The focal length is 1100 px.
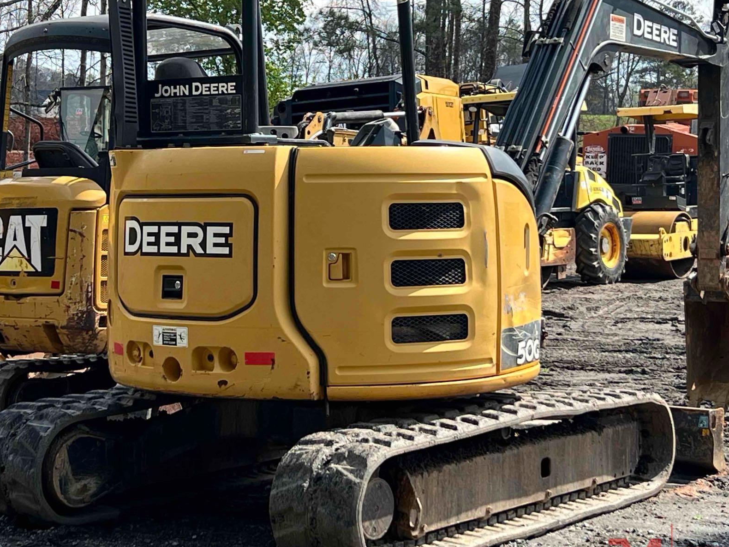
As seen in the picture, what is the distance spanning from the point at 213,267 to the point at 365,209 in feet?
2.37

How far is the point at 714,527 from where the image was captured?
535cm

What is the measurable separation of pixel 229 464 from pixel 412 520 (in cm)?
186

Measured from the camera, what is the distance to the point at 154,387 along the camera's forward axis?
5127mm

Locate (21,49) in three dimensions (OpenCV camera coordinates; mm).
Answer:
(-2709, -1773, 8684)

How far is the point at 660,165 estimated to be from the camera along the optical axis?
1876 centimetres

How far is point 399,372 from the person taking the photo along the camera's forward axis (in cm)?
493

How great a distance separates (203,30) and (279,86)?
51.7ft

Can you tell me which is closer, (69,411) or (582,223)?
(69,411)

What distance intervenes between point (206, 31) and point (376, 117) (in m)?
1.86

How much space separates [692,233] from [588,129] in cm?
2290

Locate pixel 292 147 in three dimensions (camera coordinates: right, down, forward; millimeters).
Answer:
(-321, -558, 4902)

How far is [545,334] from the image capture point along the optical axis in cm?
1226

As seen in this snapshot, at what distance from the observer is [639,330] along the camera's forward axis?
12.4 m

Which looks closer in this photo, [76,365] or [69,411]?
[69,411]

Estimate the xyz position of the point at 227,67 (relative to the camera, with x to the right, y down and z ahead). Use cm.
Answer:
(-100, -151, 807)

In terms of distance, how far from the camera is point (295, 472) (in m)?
4.59

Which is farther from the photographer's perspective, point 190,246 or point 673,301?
point 673,301

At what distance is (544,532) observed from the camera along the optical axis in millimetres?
5307

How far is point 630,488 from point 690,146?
15981mm

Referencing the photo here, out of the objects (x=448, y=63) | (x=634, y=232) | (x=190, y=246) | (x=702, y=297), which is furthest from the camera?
(x=448, y=63)

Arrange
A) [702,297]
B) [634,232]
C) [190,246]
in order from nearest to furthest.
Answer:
1. [190,246]
2. [702,297]
3. [634,232]

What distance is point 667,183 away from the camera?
18.6m
